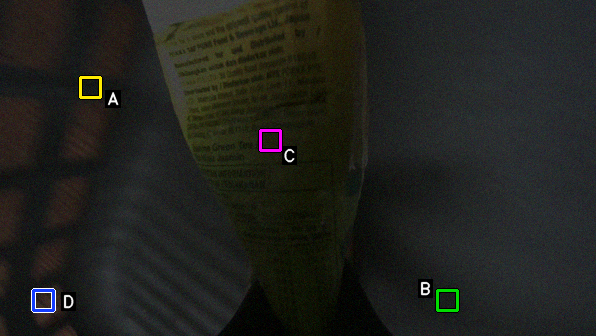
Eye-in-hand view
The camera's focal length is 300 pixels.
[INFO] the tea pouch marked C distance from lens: 5.7 centimeters
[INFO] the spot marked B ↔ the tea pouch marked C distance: 10.6 centimeters
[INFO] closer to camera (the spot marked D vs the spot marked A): the spot marked A
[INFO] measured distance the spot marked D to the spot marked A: 11.3 centimeters
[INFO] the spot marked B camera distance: 11.9 centimeters
